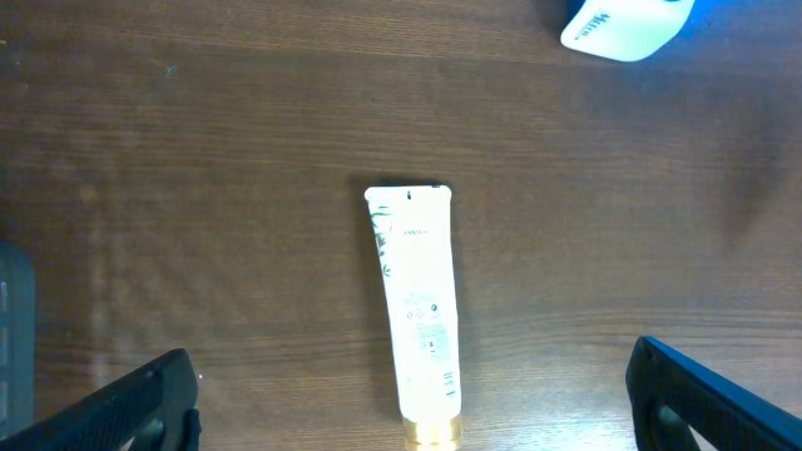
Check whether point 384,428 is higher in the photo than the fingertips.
no

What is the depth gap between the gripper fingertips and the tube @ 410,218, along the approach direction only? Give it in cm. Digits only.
23.4

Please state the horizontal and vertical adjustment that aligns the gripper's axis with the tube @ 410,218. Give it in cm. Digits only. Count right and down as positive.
[0.7, 7.0]

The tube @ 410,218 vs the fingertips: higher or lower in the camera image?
higher

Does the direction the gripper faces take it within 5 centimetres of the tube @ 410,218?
no

